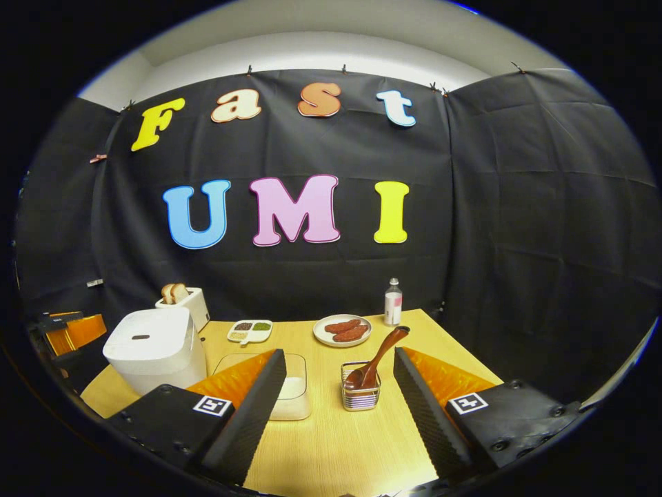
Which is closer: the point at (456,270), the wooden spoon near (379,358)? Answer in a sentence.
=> That would be the wooden spoon near (379,358).
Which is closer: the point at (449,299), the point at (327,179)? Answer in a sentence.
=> That would be the point at (327,179).
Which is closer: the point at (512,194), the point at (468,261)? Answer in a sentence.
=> That would be the point at (512,194).
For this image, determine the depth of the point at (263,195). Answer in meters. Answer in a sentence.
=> The point at (263,195) sits about 0.856 meters away.
